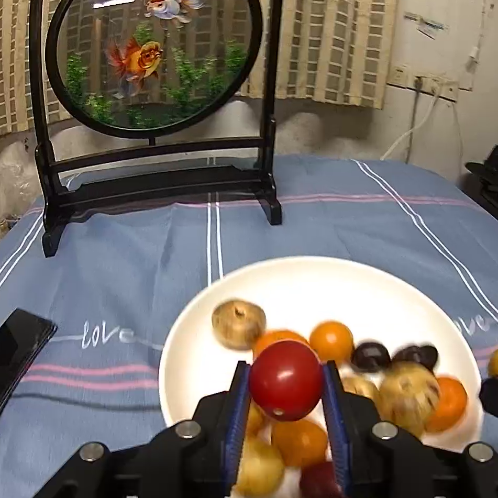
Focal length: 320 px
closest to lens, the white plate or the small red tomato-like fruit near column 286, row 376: The small red tomato-like fruit
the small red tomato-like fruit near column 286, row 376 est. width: 0.025 m
